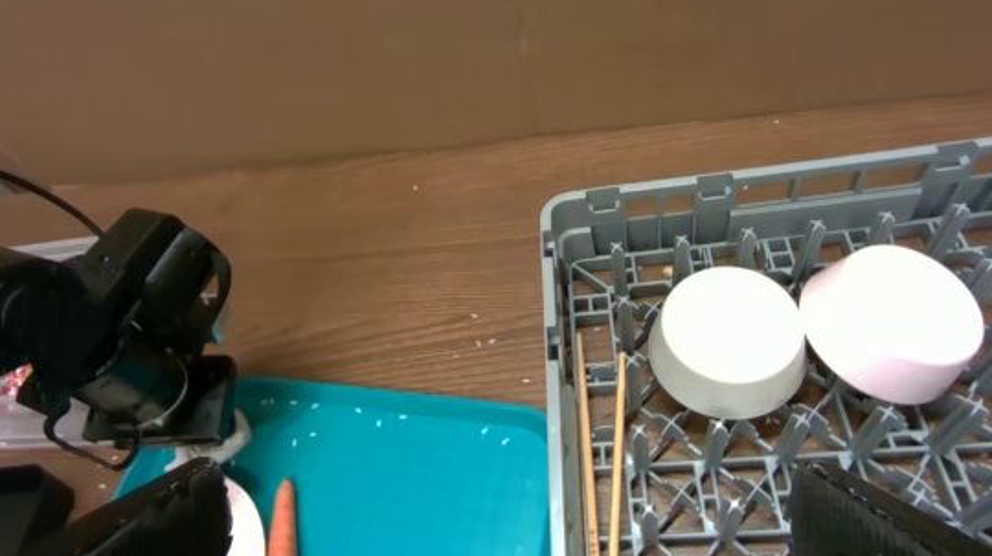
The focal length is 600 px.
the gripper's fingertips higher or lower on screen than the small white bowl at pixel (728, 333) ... Lower
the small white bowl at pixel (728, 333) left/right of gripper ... Right
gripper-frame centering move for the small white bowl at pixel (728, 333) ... 0.155 m to the right, 0.144 m down
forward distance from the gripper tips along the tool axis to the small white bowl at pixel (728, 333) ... 0.301 m
